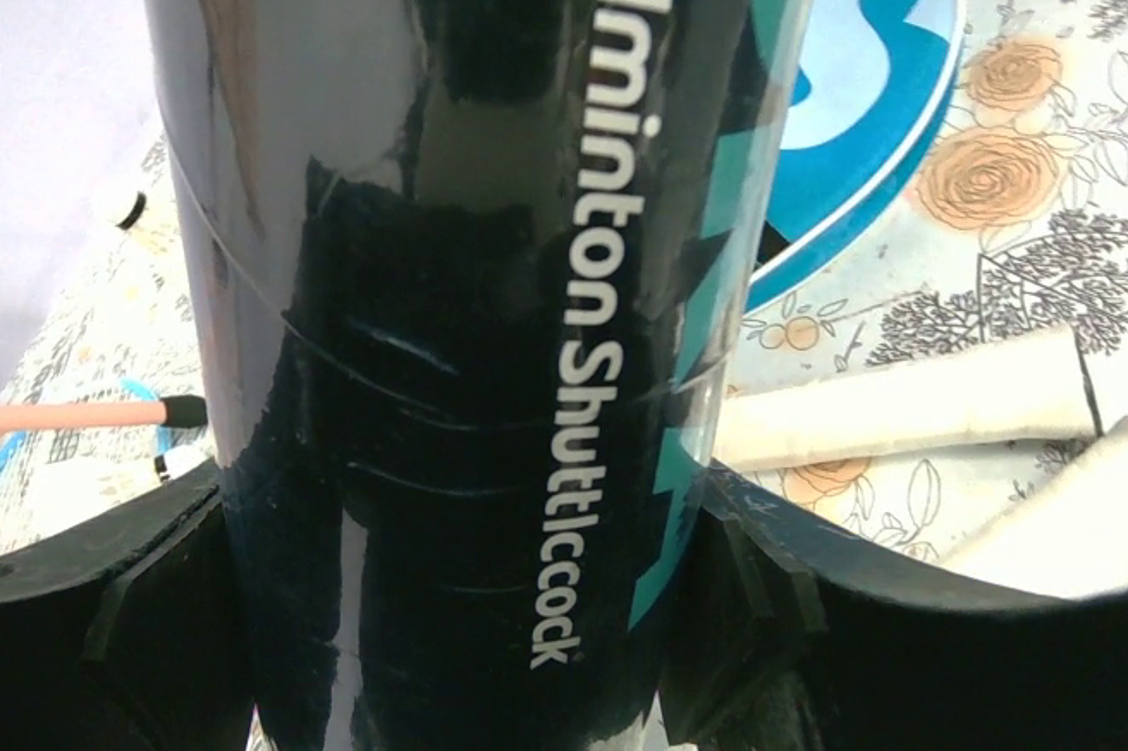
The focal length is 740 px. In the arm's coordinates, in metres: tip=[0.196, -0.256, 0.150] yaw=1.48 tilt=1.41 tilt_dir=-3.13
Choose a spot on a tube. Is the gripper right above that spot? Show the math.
Tube: pixel (470, 102)
Spot straight below the gripper: (690, 568)
Gap right in the image: about 0.054 m, after correcting for the viewing angle (in raw pixels, the point is left of the landing spot)
Gap up in the image: about -0.013 m, after correcting for the viewing angle (in raw pixels, the point is above the landing spot)
Image right, in the arm's axes = (cos(yaw), sin(yaw)) = (cos(1.48), sin(1.48)) = (0.091, 0.996)
Image up, in the arm's axes = (-sin(yaw), cos(yaw)) = (-0.996, 0.091)
Move = gap right * image right + gap up * image up = 0.054 * (0.091, 0.996) + (-0.013) * (-0.996, 0.091) = (0.018, 0.053) m
Target = tip + move = (0.196, -0.256) + (0.018, 0.053) = (0.214, -0.203) m
Length of the move = sqrt(0.018^2 + 0.053^2) = 0.056 m
Lined up (within 0.02 m)? 0.056 >= 0.02, so no
